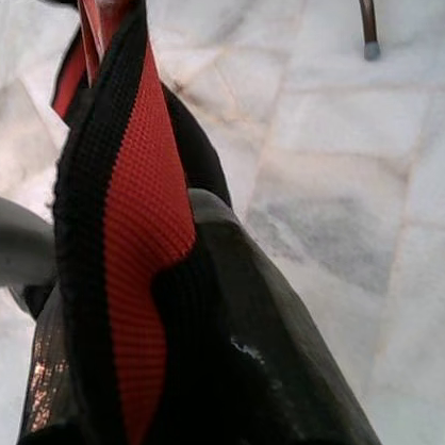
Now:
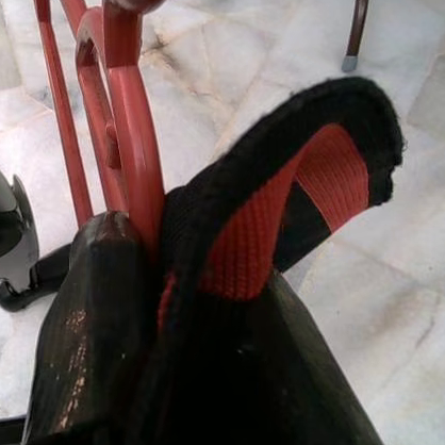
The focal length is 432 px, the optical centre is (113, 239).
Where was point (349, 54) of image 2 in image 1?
[368, 43]
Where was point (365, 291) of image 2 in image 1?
out of view
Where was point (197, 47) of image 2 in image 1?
[215, 80]
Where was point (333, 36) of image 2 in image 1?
[346, 32]
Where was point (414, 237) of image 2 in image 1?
out of view
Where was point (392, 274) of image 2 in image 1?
out of view
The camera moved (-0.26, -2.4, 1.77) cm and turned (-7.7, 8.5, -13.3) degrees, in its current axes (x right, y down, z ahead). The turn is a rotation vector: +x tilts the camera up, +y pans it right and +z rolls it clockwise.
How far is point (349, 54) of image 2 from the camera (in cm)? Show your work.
In image 1: (368, 43)
Lens distortion: small
Corrected for the turn = (368, 43) rotated by (7.7, -8.5, 13.3) degrees = (343, 46)
Disparity in y = 46 - 54 = -8 px, too small to triangulate
Depth ≈ 85.4 cm
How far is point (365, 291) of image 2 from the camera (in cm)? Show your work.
In image 1: out of view, so can't triangulate
Depth ≈ 74.7 cm
